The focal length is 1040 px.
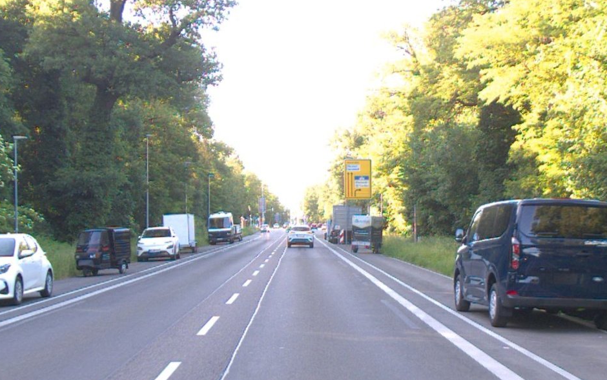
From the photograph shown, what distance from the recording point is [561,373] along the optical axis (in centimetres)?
1129

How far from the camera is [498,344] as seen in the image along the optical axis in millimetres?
14032

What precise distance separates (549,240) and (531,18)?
2894 cm

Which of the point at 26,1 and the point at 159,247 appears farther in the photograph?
the point at 26,1

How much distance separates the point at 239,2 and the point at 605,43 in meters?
33.2

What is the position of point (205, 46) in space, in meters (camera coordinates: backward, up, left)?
(-62.36, 8.09, 5.82)

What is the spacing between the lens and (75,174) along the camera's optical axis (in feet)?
201

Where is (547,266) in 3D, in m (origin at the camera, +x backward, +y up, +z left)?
(-15.87, -1.12, -3.74)

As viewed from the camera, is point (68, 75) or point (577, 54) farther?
point (68, 75)

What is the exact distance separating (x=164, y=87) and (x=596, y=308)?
48.2 m

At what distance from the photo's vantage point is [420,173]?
74.3 meters

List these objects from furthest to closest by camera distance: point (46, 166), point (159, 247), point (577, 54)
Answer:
1. point (46, 166)
2. point (159, 247)
3. point (577, 54)

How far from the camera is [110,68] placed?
57.6 m

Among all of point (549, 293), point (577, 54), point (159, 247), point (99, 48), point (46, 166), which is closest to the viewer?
point (549, 293)

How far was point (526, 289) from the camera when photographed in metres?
15.8

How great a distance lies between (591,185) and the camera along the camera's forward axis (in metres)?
32.8

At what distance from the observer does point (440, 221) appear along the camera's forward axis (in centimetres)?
7499

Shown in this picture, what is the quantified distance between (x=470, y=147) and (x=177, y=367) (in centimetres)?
4586

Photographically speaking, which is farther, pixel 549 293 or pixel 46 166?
pixel 46 166

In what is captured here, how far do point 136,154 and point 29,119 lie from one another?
13961 millimetres

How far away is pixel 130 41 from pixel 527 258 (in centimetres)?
4477

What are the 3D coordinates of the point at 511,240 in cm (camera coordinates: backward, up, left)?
(-1610, -74, -324)

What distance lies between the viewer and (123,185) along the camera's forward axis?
75.3m
